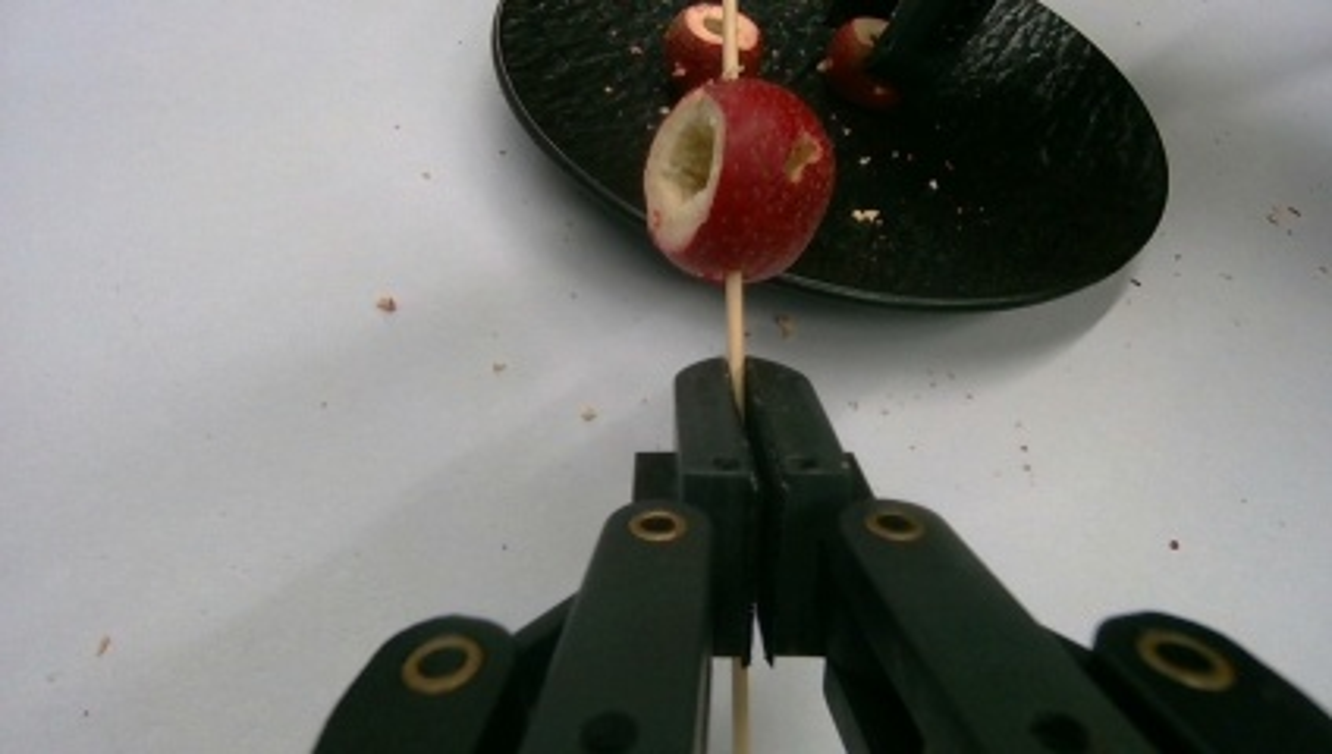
gripper aperture needed for the cored red fruit at 739,180? -> 2.7cm
Identify the one closer to the camera: the cored red fruit at 739,180 or the black plate at 1019,202. -> The cored red fruit
Between the black plate at 1019,202 and the cored red fruit at 739,180, what's the distance? -> 14.4cm
